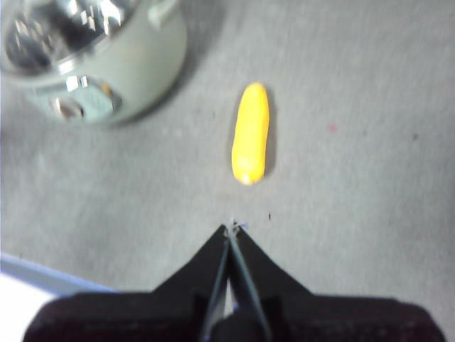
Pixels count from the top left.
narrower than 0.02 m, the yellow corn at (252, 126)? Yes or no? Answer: no
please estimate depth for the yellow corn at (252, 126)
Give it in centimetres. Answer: 38.3
